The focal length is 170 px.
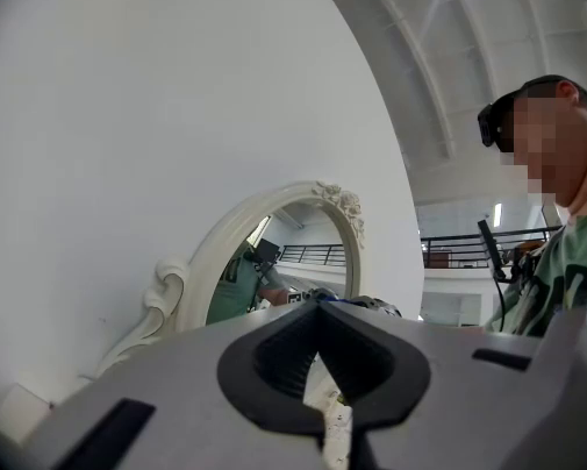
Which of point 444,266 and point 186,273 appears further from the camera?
point 444,266

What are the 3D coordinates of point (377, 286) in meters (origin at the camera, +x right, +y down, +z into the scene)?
(0.388, 0.254, 0.765)

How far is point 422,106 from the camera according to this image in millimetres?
2913

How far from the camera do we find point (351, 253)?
60.1cm

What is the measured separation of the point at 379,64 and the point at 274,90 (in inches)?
184.17

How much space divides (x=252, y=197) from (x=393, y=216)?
930mm

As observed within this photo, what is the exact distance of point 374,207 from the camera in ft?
2.598

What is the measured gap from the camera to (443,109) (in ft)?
8.834

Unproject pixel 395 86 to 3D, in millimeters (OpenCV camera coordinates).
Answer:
(2399, -3575, 2908)

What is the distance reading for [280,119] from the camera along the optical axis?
434mm

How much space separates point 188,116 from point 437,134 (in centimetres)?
535.6

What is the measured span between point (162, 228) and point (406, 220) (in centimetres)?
142.5

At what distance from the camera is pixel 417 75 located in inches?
95.89

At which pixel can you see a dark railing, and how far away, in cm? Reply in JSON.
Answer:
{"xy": [456, 237], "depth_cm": 296.9}

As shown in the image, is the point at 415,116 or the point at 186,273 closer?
the point at 186,273

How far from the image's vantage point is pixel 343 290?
0.616 m

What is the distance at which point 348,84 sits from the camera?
0.724 meters

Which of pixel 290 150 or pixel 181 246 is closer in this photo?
pixel 181 246
